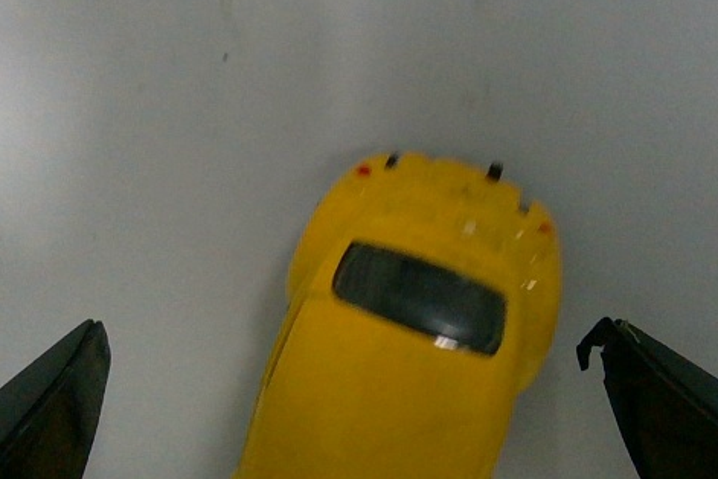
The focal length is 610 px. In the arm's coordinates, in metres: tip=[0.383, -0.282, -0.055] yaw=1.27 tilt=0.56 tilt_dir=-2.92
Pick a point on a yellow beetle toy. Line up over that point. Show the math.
Yellow beetle toy: at (412, 401)
Where the gripper would land: (342, 324)
Gap right in the picture ≈ 0.013 m
Gap up in the picture ≈ -0.006 m
Picture right, in the arm's axes = (cos(yaw), sin(yaw)) = (cos(1.27), sin(1.27)) = (0.296, 0.955)
Picture up, in the arm's axes = (-sin(yaw), cos(yaw)) = (-0.955, 0.296)
Move = gap right × picture right + gap up × picture up = 0.013 × (0.296, 0.955) + (-0.006) × (-0.955, 0.296) = (0.010, 0.011) m
Goal = tip + move = (0.383, -0.282) + (0.010, 0.011) = (0.393, -0.271) m
Distance to move = √(0.010² + 0.011²) = 0.015 m
Lined up to begin with (within 0.02 m)? 0.015 < 0.02, so yes
